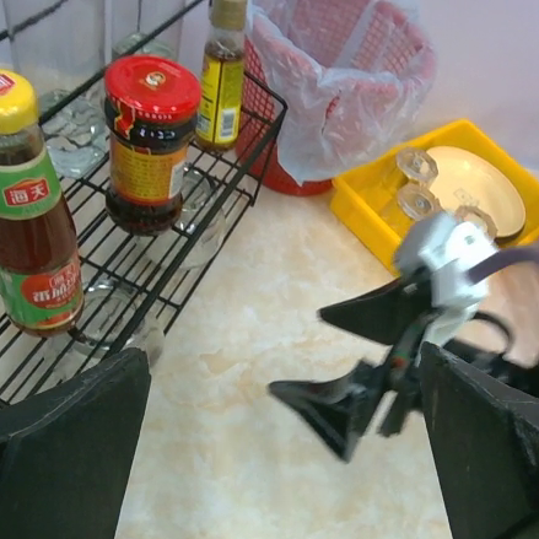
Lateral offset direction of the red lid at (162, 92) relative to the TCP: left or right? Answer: left
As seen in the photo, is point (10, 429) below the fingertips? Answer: yes
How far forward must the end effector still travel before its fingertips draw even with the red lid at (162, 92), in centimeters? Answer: roughly 23.3 centimeters
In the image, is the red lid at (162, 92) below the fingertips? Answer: no
